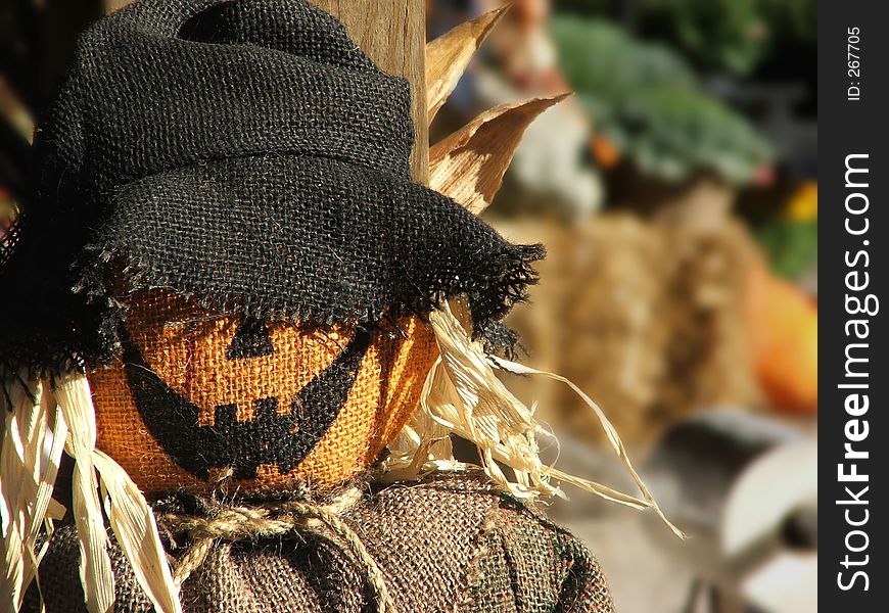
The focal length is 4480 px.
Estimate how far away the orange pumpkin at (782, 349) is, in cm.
496.4
